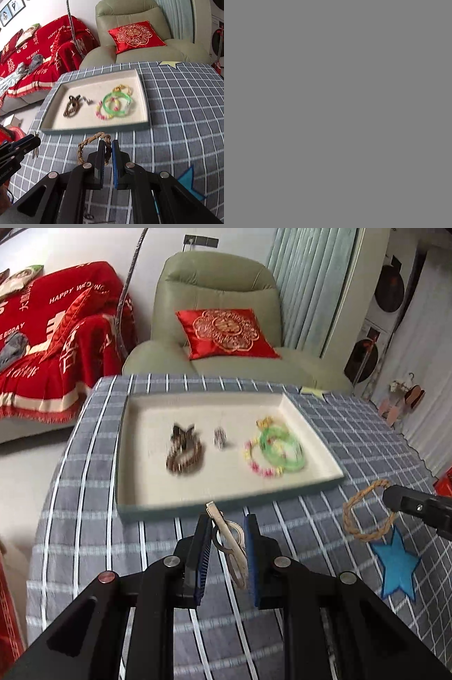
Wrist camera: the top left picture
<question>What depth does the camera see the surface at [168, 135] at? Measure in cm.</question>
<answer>21.7 cm</answer>
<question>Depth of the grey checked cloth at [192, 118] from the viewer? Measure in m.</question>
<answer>0.223 m</answer>
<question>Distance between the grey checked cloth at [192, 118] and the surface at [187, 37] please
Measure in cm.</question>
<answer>106.4 cm</answer>
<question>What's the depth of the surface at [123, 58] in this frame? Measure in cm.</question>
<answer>70.0 cm</answer>
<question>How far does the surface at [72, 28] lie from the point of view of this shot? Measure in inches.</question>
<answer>24.9 in</answer>
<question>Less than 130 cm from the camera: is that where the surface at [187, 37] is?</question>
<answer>yes</answer>
